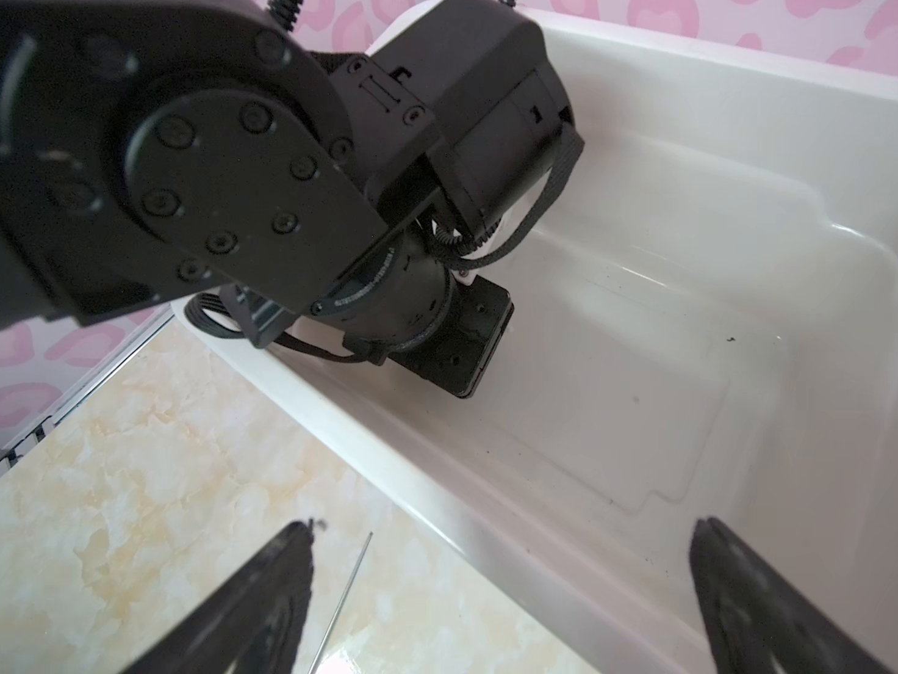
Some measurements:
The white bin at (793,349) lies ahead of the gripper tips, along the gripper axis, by 0.179m.
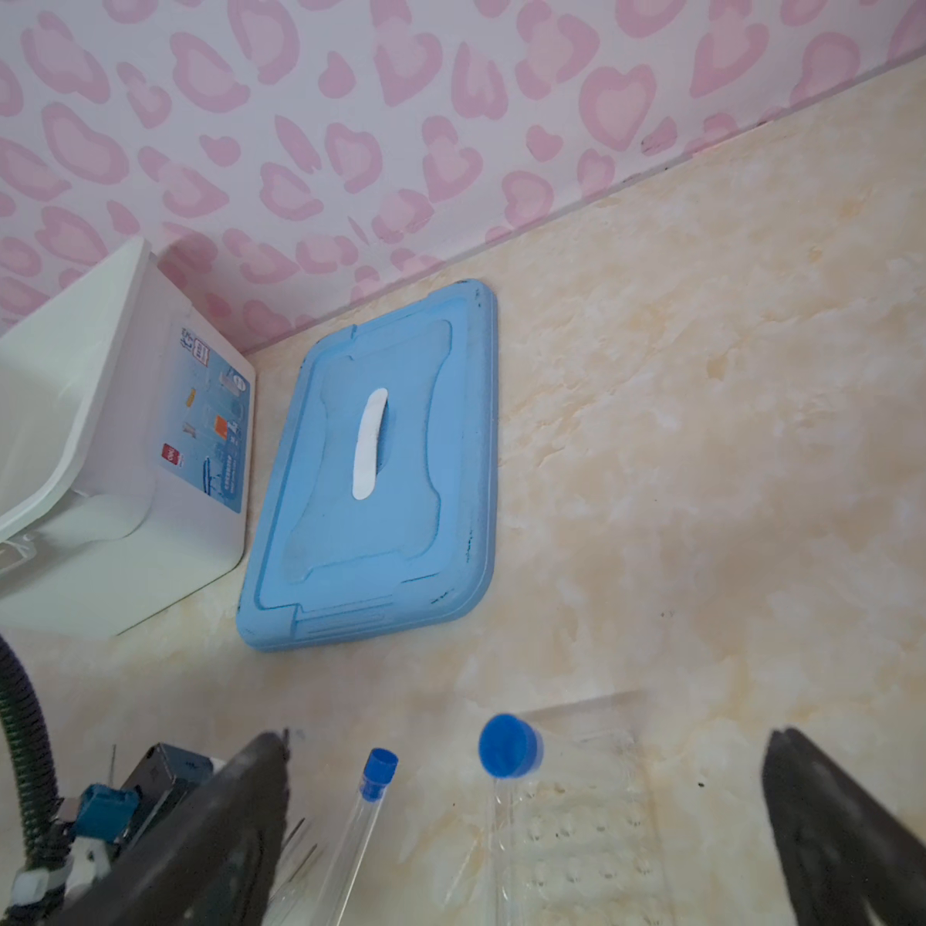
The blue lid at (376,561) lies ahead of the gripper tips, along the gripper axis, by 0.276m.
